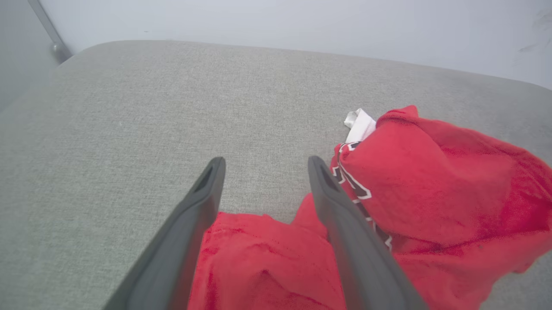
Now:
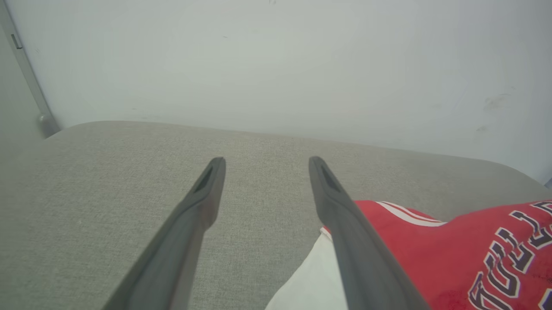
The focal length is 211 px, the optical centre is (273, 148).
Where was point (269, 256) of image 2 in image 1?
[303, 151]
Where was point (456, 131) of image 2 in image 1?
[497, 51]
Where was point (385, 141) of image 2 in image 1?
[416, 62]
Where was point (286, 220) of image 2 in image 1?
[318, 122]
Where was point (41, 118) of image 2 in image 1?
[54, 47]
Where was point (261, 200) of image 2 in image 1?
[292, 105]
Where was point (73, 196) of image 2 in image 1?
[108, 104]
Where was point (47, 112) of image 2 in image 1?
[58, 40]
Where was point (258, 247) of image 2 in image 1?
[292, 143]
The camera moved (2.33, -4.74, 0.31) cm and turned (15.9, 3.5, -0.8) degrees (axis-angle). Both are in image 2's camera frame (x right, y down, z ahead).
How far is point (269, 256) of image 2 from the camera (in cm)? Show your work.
Match in image 1: (303, 151)
Lens distortion: small
Without the rotation = (303, 151) rotated by (-15.9, -3.5, 0.8) degrees = (290, 211)
Shift in y = 211 − 256 = -45 px
Pixels from centre = 211 − 148 = 63 px
Depth = (focal length × move down − pixels from centre × move ahead) / shift = (211 × (-4.74) − 63 × 0.31) / (-45) = (-1000.14 − 19.53) / (-45) = -1019.67 / (-45) = 22.7 cm
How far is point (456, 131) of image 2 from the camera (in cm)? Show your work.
Match in image 1: (497, 51)
Lens distortion: too large to triangulate
Depth by eye ≈ 67.8 cm
